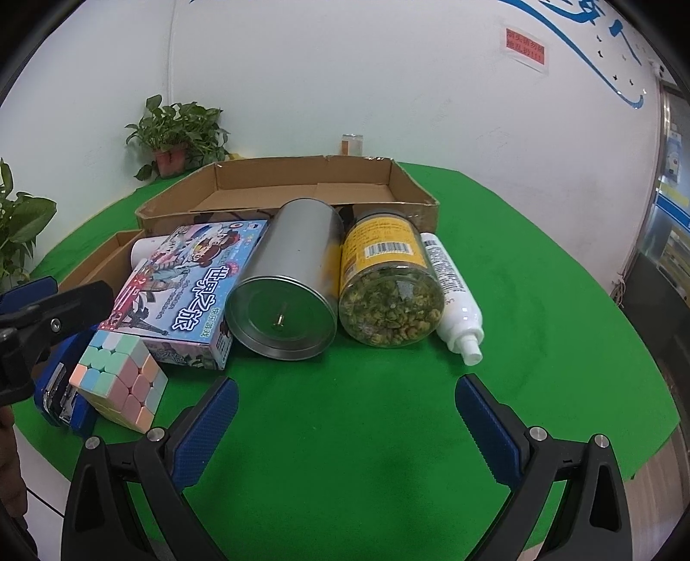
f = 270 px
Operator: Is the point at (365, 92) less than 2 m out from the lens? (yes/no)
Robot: Yes.
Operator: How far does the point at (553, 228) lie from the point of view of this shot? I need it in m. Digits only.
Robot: 1.205
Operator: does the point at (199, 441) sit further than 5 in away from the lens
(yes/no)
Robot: No.
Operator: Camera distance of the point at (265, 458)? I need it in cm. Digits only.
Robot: 15.1
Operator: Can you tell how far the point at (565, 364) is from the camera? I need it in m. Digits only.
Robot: 0.195
